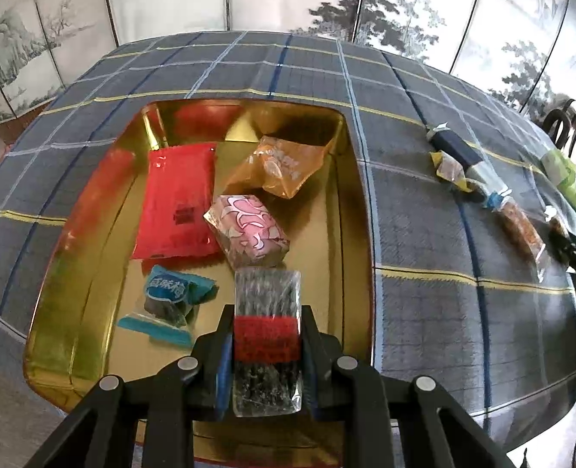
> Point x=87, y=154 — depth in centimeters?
22.3
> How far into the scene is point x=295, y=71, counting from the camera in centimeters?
34.3
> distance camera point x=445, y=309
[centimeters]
16.6
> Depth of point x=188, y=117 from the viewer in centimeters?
20.7
